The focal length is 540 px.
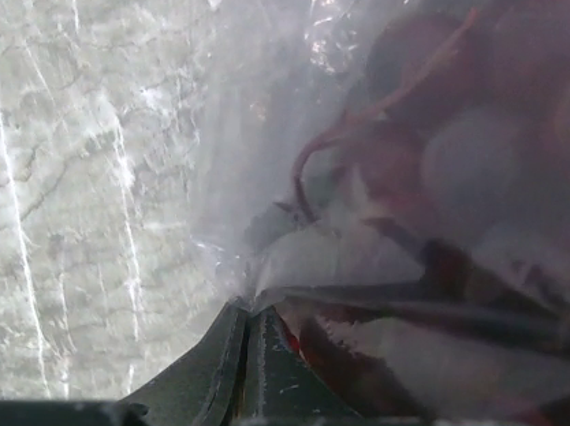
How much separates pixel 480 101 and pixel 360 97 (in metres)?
0.028

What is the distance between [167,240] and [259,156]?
0.040 metres

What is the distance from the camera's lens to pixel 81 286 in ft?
0.574

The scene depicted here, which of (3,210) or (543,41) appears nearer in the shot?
(543,41)

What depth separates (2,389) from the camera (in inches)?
8.46

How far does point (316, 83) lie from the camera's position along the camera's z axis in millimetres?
129

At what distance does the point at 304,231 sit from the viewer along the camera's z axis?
149mm

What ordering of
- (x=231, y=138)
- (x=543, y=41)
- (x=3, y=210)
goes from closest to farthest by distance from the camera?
(x=543, y=41), (x=231, y=138), (x=3, y=210)

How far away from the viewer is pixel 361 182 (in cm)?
13.8

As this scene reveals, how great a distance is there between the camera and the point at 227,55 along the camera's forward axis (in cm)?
12.7

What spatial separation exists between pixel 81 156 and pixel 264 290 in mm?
63

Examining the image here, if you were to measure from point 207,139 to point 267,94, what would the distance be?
20 mm

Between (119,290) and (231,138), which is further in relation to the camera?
(119,290)

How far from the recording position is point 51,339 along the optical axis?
7.57 inches

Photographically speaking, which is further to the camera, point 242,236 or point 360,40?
point 242,236

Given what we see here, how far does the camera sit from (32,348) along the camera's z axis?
0.197 m

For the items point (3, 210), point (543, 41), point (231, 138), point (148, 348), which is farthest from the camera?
point (148, 348)

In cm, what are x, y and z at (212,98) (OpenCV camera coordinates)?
(-1.8, -2.8, 13.3)

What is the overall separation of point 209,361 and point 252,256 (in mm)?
62

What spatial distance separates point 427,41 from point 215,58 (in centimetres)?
4.8

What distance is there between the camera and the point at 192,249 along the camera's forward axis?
0.522 ft

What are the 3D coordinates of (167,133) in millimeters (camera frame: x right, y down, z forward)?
(-30, -21, 140)

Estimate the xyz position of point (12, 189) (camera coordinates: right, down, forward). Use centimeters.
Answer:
(-8.1, -0.7, 15.8)
